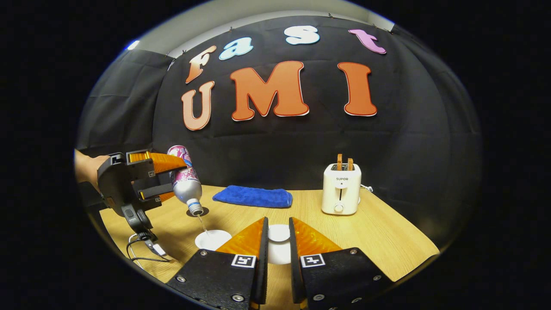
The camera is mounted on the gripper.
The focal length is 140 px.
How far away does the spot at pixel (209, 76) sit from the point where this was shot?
604 millimetres

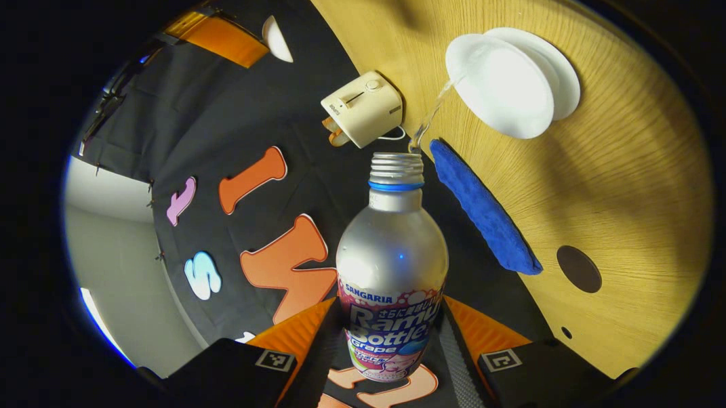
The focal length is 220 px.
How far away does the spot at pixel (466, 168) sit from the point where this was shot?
372 millimetres

